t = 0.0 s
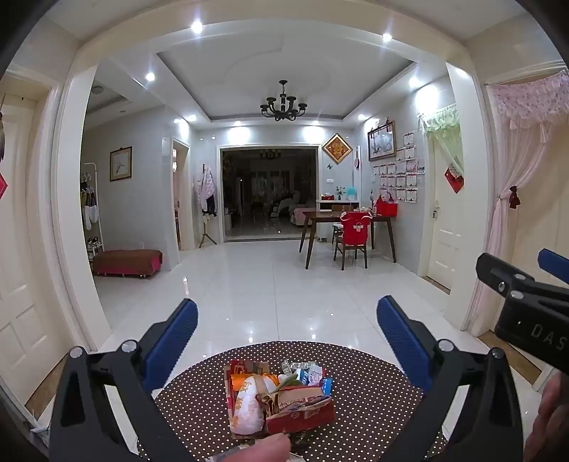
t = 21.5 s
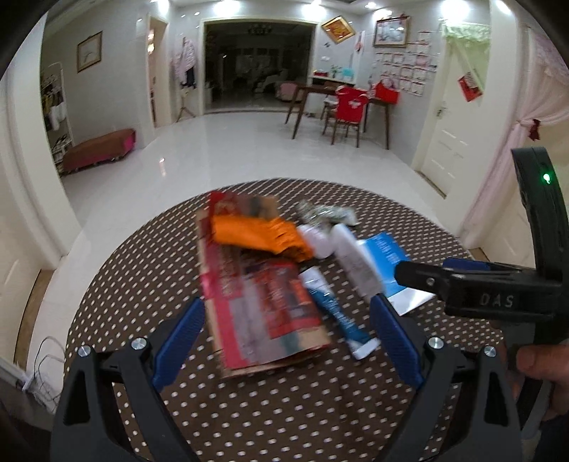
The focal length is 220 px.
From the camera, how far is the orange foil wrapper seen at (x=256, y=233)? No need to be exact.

~21 centimeters

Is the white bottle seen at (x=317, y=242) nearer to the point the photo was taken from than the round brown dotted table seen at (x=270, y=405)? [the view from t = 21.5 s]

no

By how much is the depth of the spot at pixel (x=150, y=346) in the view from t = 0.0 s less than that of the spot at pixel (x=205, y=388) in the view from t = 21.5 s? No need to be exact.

6 centimeters

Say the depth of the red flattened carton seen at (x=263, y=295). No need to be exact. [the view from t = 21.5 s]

~19 centimeters

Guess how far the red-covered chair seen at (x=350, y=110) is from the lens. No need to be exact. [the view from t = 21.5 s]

~224 centimeters

